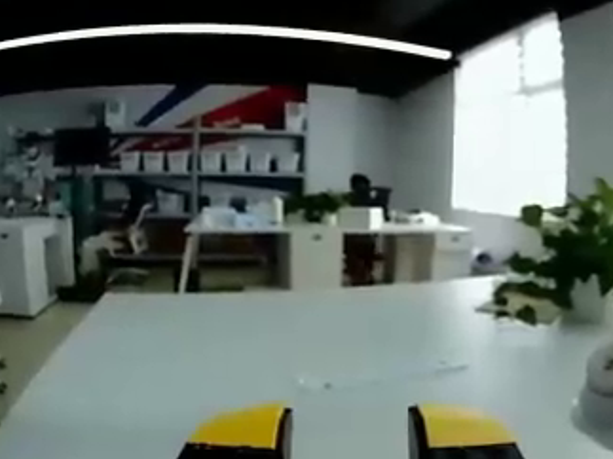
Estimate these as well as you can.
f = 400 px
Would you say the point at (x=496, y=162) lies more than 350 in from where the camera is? No
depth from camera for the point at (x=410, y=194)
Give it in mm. I'd estimate 5381 mm.
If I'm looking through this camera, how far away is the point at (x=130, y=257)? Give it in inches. I'd say 169.0 in.
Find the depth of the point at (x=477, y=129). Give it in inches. Depth: 153.1 in.
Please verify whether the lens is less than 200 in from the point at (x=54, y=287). Yes
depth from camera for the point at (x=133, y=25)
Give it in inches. Its depth is about 127.5 in.
